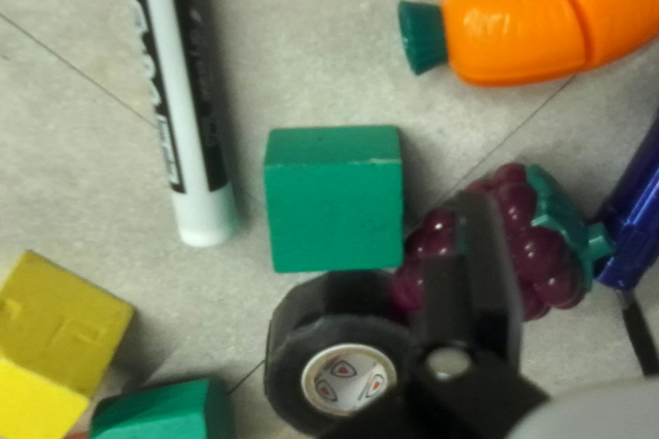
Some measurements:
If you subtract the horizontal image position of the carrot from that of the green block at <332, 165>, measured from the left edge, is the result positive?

no

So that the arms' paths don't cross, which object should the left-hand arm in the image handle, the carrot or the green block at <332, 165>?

the green block

